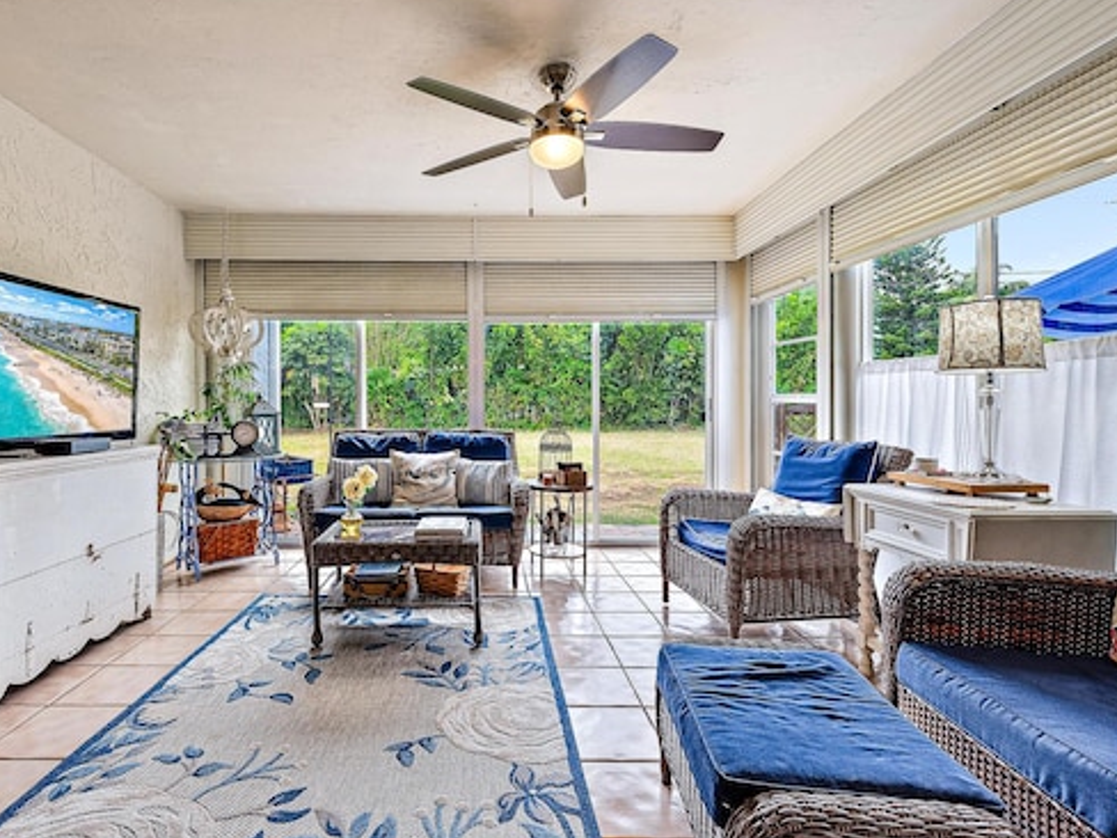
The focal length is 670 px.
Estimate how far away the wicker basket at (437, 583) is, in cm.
312.5
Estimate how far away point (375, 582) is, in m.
3.078
